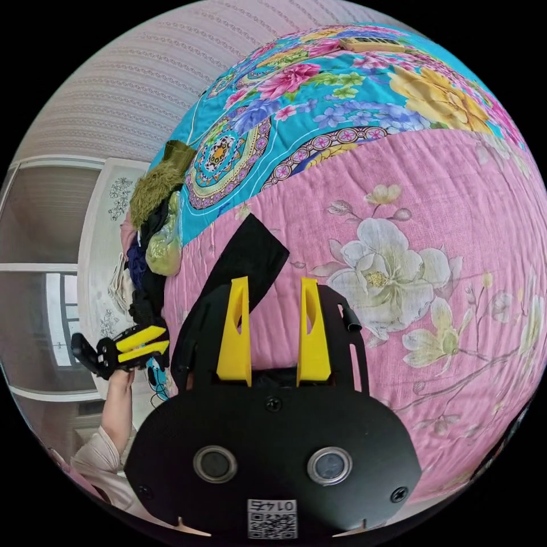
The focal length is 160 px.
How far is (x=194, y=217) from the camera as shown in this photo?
447 mm

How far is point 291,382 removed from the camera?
240 millimetres

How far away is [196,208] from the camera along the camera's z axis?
0.446 meters

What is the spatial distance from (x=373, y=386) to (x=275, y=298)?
0.696ft

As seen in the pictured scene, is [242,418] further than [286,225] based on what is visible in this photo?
No

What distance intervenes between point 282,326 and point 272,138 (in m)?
0.406

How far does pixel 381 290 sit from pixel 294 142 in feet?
1.038

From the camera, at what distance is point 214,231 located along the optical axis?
0.377 m

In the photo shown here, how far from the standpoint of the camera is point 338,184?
208mm

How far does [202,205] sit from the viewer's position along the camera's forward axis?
1.376ft

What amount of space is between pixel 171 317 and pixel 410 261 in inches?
29.92

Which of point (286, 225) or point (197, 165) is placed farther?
point (197, 165)

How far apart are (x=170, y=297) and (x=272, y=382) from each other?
0.542m

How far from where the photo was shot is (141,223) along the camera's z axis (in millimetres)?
463

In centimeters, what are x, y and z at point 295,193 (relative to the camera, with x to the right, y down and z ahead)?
(3.6, -14.8, 25.3)

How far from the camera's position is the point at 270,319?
0.278 m

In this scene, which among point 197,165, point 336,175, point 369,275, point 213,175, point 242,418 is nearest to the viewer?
point 242,418

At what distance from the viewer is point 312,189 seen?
0.235 metres

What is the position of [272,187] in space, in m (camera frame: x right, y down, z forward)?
(-0.004, -0.178, 0.282)

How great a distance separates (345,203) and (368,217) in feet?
0.134

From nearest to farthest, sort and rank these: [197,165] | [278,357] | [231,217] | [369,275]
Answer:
[369,275]
[278,357]
[231,217]
[197,165]

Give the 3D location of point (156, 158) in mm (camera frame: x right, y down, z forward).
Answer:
(-1171, -1181, 1039)
